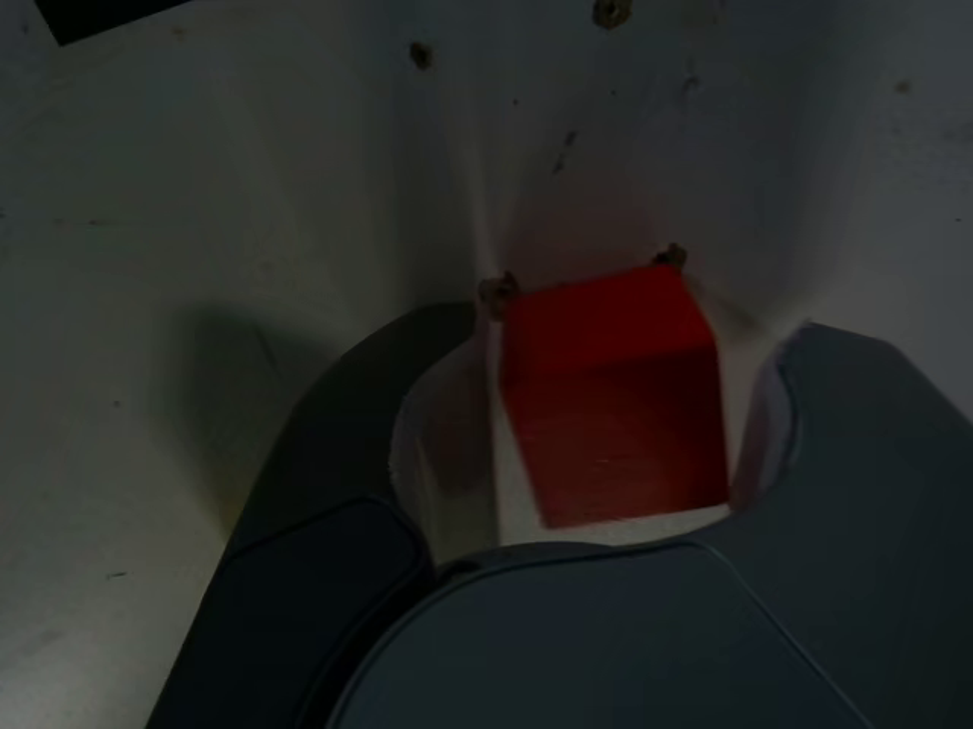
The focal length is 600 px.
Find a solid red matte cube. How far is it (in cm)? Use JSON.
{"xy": [610, 371], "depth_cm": 10.6}
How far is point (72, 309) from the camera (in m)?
0.15
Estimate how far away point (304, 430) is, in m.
0.09
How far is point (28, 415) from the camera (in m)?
0.17
